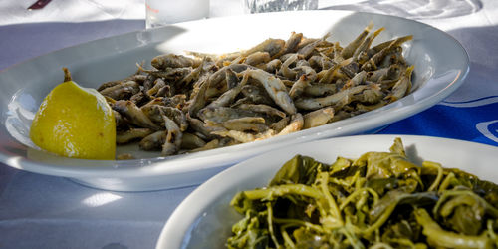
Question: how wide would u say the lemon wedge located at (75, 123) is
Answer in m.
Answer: 0.053 metres

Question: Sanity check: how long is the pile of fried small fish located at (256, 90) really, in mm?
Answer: 212 millimetres

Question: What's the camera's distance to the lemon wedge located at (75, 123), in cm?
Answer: 41.5 centimetres

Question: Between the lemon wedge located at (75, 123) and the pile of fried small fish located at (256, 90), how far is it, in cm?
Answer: 13.0 centimetres

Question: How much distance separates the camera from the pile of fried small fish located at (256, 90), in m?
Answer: 0.476 metres

